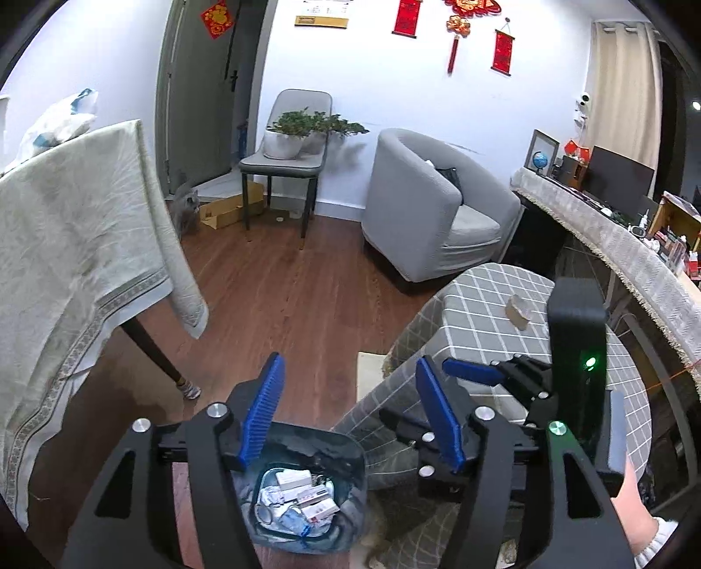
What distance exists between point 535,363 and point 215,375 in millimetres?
824

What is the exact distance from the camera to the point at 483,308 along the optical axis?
0.35m

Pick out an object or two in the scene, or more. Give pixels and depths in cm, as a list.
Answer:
- dark teal trash bin (307, 490): 49.4 cm
- wooden floor (285, 307): 103.3 cm
- grey checked cloth (504, 333): 31.7 cm

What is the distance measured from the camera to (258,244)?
1.36 meters

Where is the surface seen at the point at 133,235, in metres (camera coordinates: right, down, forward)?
(-0.307, -0.077, 0.289)

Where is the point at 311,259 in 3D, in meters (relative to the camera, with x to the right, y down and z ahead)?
(-0.185, -0.149, 1.323)

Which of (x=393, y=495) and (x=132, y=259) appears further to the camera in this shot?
(x=393, y=495)

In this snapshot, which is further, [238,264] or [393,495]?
[238,264]

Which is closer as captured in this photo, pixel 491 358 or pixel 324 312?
pixel 491 358

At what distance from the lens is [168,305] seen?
2.994 feet

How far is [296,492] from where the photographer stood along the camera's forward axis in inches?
18.98

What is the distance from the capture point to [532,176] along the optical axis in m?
1.28

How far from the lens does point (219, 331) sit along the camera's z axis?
0.87 meters

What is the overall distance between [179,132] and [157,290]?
2.07 m

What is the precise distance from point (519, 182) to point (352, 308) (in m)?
1.40

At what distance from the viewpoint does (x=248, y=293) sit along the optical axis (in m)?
1.06

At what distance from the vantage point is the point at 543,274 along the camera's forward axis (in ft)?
5.24

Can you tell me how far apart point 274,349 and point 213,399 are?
0.27 metres
